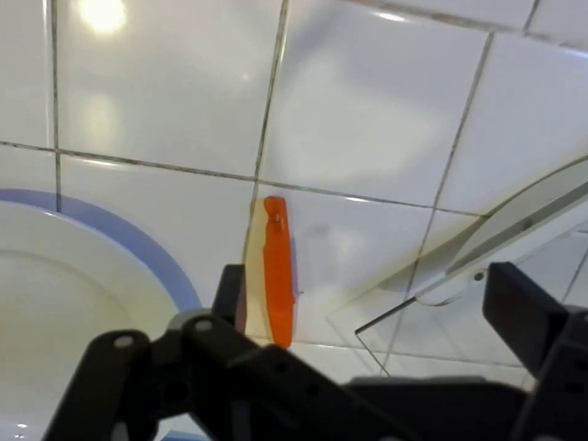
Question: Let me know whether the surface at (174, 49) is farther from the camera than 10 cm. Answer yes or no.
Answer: Yes.

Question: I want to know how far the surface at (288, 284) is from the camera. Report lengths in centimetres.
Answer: 27.6

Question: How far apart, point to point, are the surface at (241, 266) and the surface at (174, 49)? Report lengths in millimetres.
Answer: 139

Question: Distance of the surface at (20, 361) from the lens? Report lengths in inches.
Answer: 11.0

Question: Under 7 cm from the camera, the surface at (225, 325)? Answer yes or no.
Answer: No.

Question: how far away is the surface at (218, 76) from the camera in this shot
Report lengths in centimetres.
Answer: 23.9

